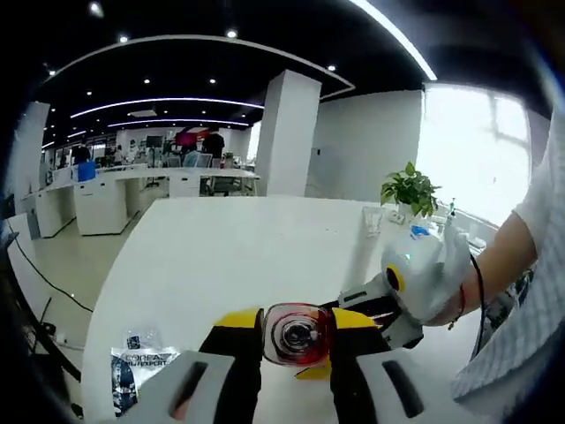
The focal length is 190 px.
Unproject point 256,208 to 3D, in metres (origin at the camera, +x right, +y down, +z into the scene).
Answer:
(-0.159, -0.066, 0.855)

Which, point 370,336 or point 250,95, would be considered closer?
point 370,336

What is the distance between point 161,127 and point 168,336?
647.7 cm

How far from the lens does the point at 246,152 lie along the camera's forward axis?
509.8 centimetres

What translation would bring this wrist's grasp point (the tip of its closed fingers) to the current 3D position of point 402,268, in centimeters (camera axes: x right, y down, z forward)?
(9.2, -1.4, 0.3)

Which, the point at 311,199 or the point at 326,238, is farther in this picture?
the point at 311,199

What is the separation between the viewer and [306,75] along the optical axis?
2.265 metres

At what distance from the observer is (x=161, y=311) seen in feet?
0.737

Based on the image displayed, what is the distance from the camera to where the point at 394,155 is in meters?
2.115

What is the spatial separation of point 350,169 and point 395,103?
51.39 inches

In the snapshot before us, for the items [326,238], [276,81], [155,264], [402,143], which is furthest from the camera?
[276,81]

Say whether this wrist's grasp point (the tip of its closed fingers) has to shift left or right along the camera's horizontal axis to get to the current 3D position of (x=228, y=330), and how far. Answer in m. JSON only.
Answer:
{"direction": "left", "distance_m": 0.027}

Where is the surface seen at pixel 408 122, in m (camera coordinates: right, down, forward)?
(1.559, -1.336, 1.842)

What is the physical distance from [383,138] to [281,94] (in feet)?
5.193

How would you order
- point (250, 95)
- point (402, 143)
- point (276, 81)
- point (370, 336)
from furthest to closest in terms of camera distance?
point (250, 95), point (276, 81), point (402, 143), point (370, 336)

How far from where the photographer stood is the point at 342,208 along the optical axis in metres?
1.122

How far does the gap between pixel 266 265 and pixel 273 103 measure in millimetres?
2764

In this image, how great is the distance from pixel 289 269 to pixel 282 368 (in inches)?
9.57

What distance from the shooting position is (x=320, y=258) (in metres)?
0.484

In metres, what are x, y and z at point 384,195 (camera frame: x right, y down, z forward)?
(0.615, -0.180, 1.107)

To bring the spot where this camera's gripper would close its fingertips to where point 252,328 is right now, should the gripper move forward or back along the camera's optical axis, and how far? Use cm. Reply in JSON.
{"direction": "back", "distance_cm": 4.6}

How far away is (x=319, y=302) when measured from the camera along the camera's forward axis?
32.2 cm

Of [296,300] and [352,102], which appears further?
[352,102]

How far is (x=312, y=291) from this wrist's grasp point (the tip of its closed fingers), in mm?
248

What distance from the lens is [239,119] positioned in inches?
192.78

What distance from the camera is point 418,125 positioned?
173.0 cm

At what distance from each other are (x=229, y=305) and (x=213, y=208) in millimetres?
594
